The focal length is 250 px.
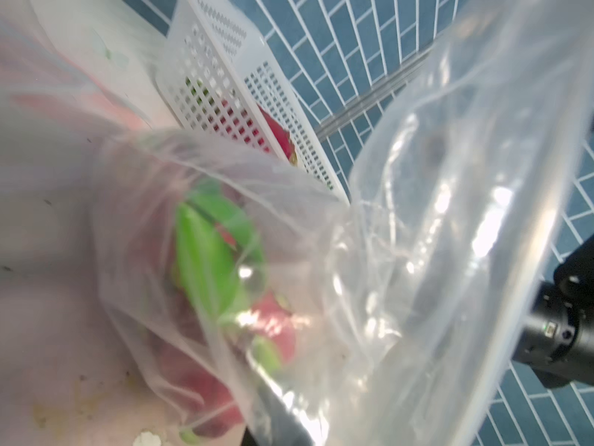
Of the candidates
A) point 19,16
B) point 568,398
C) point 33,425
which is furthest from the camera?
point 568,398

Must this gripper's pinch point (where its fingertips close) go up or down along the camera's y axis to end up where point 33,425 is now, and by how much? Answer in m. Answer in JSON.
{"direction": "down", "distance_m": 0.036}

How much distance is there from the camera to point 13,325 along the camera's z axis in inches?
4.43

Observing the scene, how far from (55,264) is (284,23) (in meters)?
0.511

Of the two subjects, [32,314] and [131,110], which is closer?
[32,314]

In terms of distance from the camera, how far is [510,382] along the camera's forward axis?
58.9cm

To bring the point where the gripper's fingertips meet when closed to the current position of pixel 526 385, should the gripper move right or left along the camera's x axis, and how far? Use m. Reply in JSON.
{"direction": "right", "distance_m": 0.512}

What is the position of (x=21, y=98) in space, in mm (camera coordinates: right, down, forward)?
(-192, -82, 162)

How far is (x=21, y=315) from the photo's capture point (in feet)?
0.382

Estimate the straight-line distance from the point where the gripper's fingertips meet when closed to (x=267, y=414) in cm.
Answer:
2.3

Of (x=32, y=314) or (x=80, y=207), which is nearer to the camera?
(x=32, y=314)

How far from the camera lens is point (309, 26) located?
1.659 ft

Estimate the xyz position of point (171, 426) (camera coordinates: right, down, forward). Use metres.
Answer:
(-0.087, 0.131, 0.156)

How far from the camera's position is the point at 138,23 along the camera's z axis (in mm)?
325

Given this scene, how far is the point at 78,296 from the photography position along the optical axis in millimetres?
142

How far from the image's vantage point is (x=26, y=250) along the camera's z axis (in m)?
0.129

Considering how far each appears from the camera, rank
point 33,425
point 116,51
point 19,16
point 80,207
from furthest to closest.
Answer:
point 116,51, point 19,16, point 80,207, point 33,425

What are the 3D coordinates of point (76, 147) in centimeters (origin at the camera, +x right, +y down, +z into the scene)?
(-17.1, -5.5, 18.2)

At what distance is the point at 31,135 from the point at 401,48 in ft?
2.443

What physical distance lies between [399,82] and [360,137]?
0.155m

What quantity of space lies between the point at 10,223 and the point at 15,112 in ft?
0.255

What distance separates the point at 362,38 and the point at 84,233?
0.636 m

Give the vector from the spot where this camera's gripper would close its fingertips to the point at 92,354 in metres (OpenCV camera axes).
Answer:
(-0.116, 0.018, 0.045)

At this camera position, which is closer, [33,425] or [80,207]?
[33,425]

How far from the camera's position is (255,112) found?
0.834ft

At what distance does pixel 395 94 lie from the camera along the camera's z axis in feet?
2.409

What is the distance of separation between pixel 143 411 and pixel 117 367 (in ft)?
0.105
